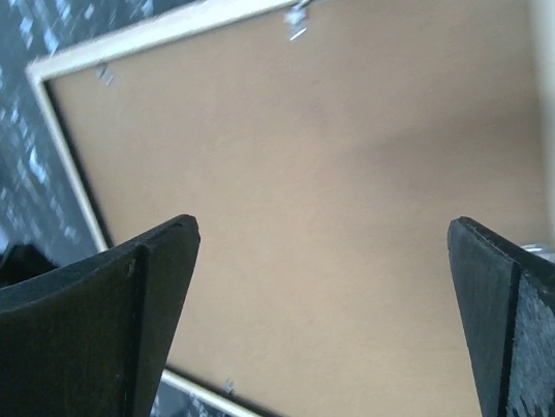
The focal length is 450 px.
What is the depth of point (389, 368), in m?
0.286
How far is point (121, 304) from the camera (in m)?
0.097
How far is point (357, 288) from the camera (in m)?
0.278
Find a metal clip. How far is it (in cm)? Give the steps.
Position in the image: (296, 16)
Edge pixels: (293, 39), (297, 3)
Apparent span = √((297 - 293)² + (39 - 3)²) = 36 px
Real span ≈ 1.8 cm
Distance from the camera = focal length × real span / apparent span = 450 × 1.8 / 36 = 22.5 cm
